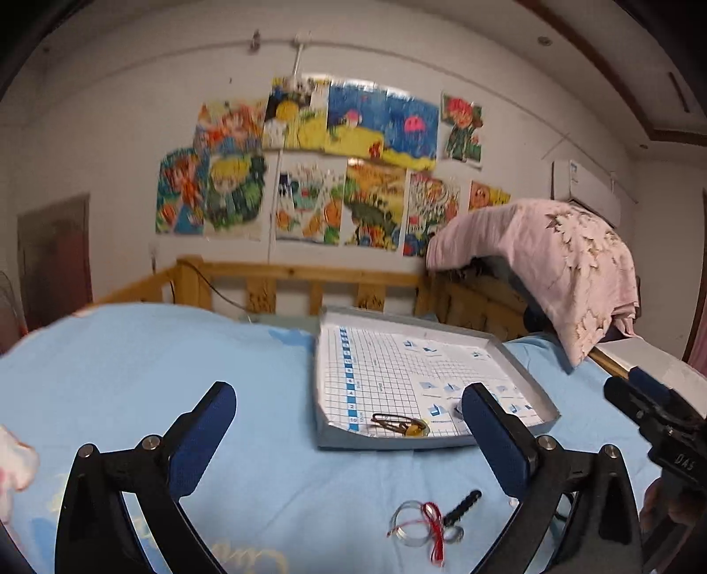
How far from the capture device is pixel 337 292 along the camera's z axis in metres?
1.130

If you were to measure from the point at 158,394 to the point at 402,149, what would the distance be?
1.179 m

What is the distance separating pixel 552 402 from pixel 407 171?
1.034 metres

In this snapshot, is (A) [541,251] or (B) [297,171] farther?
(B) [297,171]

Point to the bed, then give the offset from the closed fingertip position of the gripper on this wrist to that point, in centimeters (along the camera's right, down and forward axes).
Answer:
(132, 375), offset (-21.6, 3.3, 7.0)

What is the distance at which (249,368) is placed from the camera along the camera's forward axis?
0.957 feet

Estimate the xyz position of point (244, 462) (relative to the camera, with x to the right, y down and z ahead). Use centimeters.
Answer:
(-9.4, 13.9, 20.3)

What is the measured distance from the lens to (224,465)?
0.191 m

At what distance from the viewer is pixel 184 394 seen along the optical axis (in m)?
0.219

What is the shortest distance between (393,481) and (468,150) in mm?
1339

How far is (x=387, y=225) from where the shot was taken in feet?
3.624

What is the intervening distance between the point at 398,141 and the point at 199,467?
1227mm

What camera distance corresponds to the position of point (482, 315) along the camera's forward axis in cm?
86.8

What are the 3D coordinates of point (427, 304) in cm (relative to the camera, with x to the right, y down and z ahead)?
(34.6, -1.4, 117.8)

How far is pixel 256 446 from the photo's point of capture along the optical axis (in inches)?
8.74

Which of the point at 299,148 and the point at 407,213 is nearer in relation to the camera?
the point at 299,148

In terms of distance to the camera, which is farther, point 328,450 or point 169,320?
point 169,320

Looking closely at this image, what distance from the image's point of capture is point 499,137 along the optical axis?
1.040 metres
